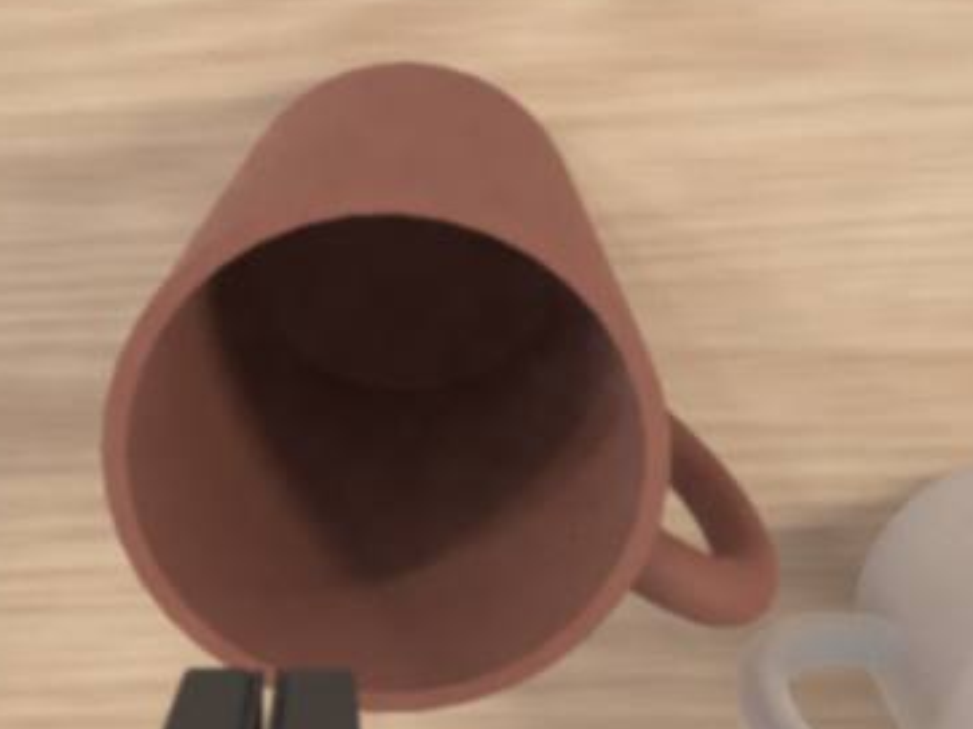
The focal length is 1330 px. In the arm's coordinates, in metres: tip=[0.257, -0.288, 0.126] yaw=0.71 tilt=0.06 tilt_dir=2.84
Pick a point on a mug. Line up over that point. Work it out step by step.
Mug: at (408, 411)
Spot straight below the gripper: (358, 272)
Gap right in the image ~ 0.010 m
Gap up in the image ~ -0.025 m
Image right, in the arm's axes = (cos(yaw), sin(yaw)) = (cos(0.71), sin(0.71)) = (0.758, 0.652)
Image up, in the arm's axes = (-sin(yaw), cos(yaw)) = (-0.652, 0.758)
Move = gap right * image right + gap up * image up = 0.010 * (0.758, 0.652) + (-0.025) * (-0.652, 0.758) = (0.024, -0.012) m
Target = tip + move = (0.257, -0.288) + (0.024, -0.012) = (0.281, -0.300) m
Distance to move = sqrt(0.024**2 + (-0.012)**2) = 0.027 m
Lined up to begin with (within 0.02 m)? 0.027 >= 0.02, so no
